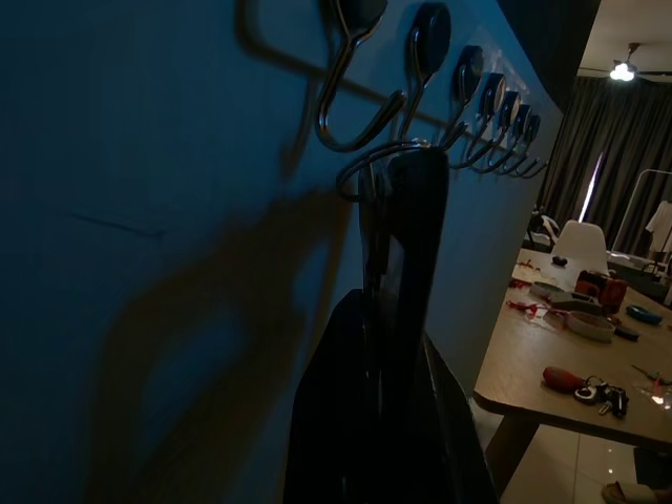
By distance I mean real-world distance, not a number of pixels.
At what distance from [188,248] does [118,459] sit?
0.150ft

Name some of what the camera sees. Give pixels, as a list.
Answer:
- key ring (368, 159)

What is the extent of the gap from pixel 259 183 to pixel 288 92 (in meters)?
0.020

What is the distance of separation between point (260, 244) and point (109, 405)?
0.045 m

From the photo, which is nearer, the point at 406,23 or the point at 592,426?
the point at 406,23

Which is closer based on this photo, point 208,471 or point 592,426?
point 208,471

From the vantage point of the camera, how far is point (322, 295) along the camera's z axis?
13.2 centimetres

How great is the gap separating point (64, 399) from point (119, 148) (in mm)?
44

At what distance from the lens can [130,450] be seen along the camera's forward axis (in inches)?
3.41

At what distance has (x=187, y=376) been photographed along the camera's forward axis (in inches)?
3.68

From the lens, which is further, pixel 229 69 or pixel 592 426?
pixel 592 426

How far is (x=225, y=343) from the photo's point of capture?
0.101 m

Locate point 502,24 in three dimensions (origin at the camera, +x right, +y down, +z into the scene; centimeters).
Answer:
(7.3, -10.6, 19.1)

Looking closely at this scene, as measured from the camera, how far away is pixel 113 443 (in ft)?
0.269

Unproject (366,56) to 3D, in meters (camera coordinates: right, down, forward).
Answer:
(0.006, -0.050, 0.104)

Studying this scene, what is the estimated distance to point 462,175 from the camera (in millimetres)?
213

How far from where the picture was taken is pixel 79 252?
65 millimetres

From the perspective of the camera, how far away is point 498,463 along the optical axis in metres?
0.637
